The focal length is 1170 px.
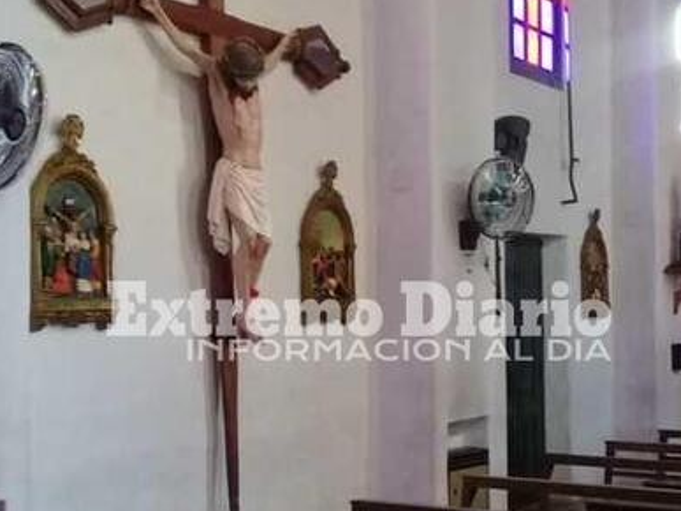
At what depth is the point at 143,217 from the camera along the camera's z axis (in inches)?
223

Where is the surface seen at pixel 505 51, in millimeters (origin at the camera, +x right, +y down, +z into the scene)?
(1252, -1533, 8915)

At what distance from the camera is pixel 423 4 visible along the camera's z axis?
729cm

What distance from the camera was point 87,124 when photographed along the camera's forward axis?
539 centimetres

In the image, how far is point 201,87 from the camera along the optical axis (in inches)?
237

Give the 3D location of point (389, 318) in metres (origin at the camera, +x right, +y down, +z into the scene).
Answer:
(0.31, 0.39, 7.29)

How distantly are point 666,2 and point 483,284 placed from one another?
418 centimetres

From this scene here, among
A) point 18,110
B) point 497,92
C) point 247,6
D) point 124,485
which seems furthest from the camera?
point 497,92

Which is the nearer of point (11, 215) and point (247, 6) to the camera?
point (11, 215)

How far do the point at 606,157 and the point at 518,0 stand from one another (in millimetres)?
1937

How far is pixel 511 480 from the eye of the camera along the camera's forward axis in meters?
5.75

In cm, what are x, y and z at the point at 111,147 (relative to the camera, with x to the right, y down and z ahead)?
(-107, -50, 552)

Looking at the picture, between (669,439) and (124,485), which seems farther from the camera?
(669,439)

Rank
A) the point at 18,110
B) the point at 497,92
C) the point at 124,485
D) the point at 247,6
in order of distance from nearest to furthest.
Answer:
the point at 18,110 < the point at 124,485 < the point at 247,6 < the point at 497,92

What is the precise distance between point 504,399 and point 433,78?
8.21 ft

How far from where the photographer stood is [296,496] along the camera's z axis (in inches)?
259

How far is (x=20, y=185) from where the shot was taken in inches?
180

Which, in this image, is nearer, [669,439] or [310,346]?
[310,346]

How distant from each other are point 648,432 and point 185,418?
18.3 feet

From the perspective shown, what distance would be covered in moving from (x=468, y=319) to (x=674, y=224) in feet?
12.5

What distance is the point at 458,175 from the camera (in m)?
7.74

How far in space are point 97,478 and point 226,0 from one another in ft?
8.53

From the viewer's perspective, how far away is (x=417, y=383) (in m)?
7.19
